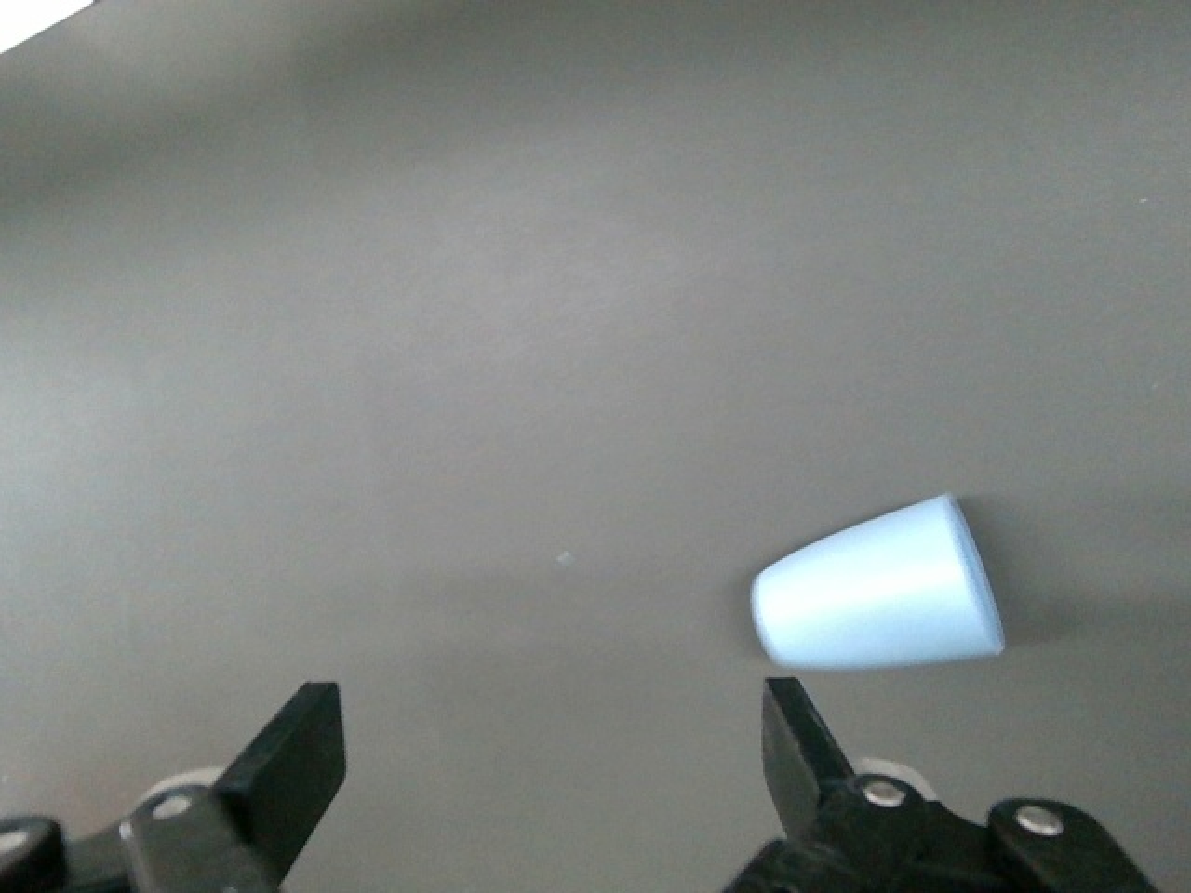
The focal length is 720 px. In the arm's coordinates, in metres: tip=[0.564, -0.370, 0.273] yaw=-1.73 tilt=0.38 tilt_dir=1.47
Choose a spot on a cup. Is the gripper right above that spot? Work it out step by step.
Cup: at (886, 594)
Spot straight below the gripper: (761, 509)
Error right in the image ≈ 0.069 m
Error up in the image ≈ -0.028 m
Image right, in the arm's axes = (cos(yaw), sin(yaw)) = (cos(-1.73), sin(-1.73)) = (-0.159, -0.987)
Image up, in the arm's axes = (-sin(yaw), cos(yaw)) = (0.987, -0.159)
Move = error right · image right + error up · image up = 0.069 · (-0.159, -0.987) + (-0.028) · (0.987, -0.159) = (-0.039, -0.064) m
New position = tip + move = (0.564, -0.370) + (-0.039, -0.064) = (0.525, -0.434) m
Distance to move = √((-0.039)² + (-0.064)²) = 0.075 m
Lined up (within 0.02 m)? 0.075 ≥ 0.02, so no
